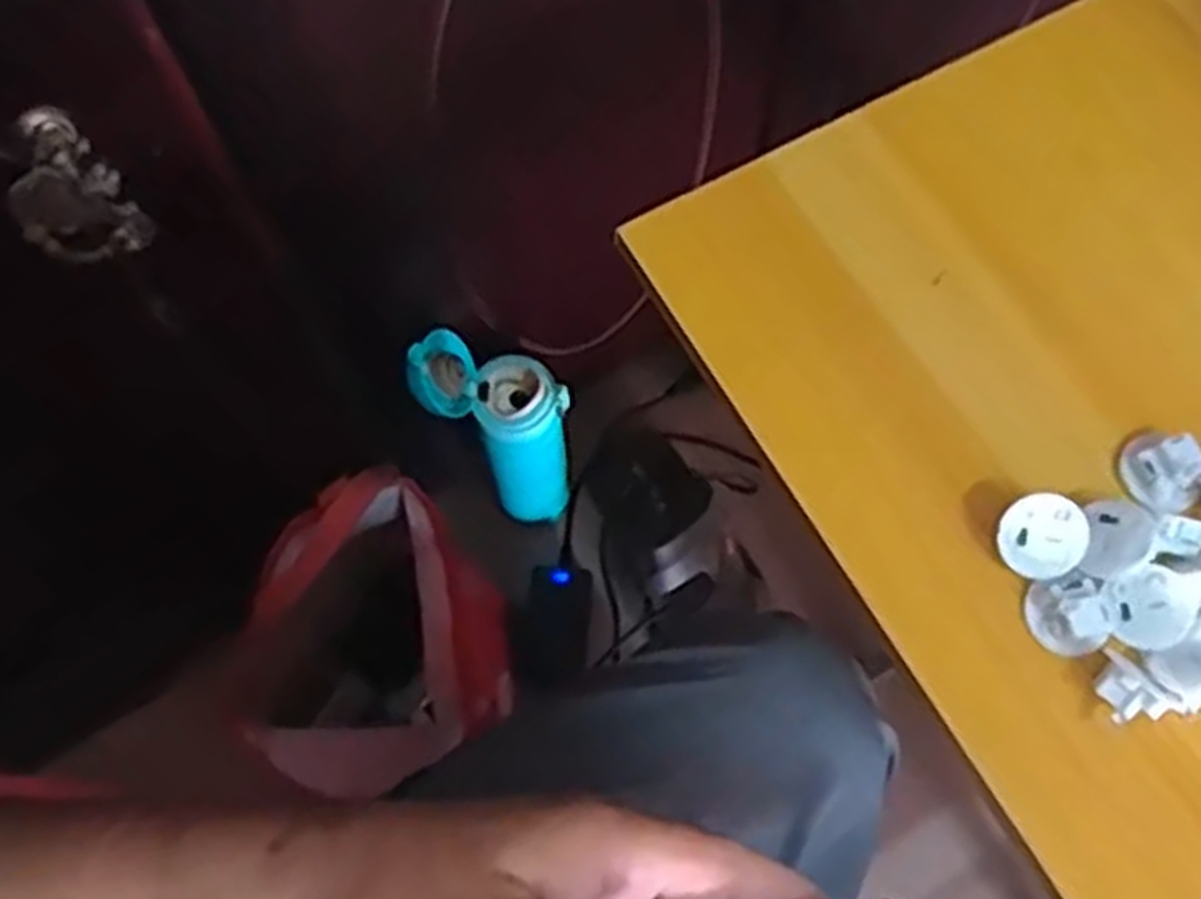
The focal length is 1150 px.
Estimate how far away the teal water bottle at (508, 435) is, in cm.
88.8
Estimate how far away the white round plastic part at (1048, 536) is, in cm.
45.7
